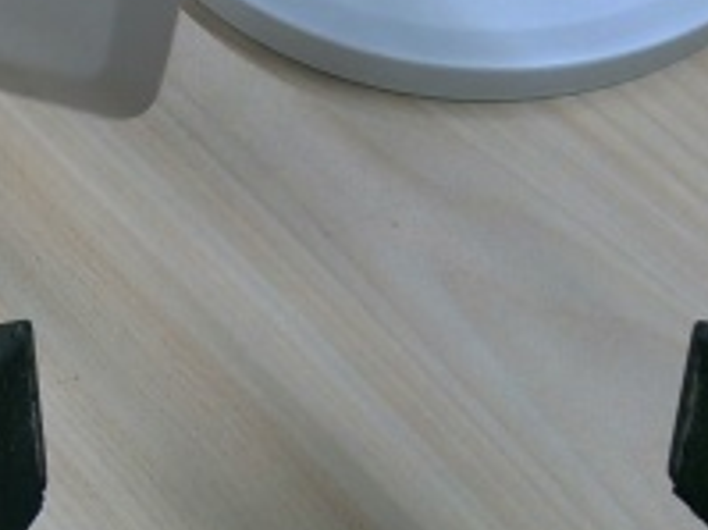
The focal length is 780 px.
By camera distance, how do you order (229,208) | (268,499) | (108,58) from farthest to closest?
1. (229,208)
2. (268,499)
3. (108,58)

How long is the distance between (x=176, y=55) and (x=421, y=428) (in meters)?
0.113

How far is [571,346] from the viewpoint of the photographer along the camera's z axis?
0.178m

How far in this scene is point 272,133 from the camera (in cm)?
19.4

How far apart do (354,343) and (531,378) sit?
0.132 feet

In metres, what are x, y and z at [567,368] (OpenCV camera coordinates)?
(0.047, 0.023, 0.177)

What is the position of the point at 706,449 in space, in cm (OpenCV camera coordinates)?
(4.1, 2.2, 9.4)

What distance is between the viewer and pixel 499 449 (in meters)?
0.169

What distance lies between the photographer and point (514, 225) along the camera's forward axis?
18.8 cm

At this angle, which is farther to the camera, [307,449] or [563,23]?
[563,23]

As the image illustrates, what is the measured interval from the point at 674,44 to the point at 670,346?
74 mm

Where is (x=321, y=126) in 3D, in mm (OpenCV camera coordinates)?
(-8, -34, 195)

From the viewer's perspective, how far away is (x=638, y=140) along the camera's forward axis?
7.81 inches

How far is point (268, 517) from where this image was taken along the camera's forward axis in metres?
0.161

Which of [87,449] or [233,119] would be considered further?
[233,119]

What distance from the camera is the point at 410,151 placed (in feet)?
0.636

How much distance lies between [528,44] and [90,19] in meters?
0.150

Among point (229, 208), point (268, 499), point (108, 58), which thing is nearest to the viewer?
point (108, 58)

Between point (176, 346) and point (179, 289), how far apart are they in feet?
0.045

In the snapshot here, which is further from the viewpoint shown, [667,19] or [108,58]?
[667,19]

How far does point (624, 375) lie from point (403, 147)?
74mm

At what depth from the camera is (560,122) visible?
0.653 ft

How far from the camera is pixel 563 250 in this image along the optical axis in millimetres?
187
